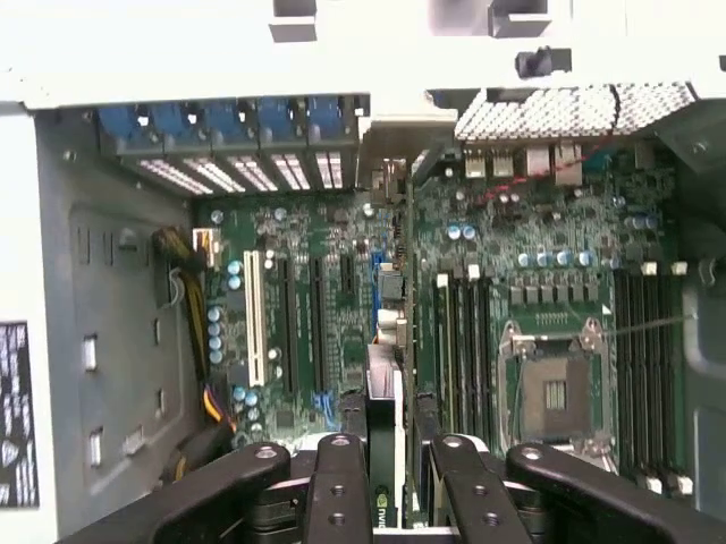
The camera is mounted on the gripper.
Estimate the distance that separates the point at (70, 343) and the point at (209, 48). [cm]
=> 11.9 cm
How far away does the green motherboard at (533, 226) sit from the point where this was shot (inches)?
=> Approximately 11.9 in.
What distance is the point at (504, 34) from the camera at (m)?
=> Depth: 0.302 m.
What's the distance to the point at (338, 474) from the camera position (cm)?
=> Estimated at 9.2 cm.
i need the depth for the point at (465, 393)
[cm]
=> Its depth is about 29.9 cm.
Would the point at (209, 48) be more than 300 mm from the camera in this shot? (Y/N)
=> N
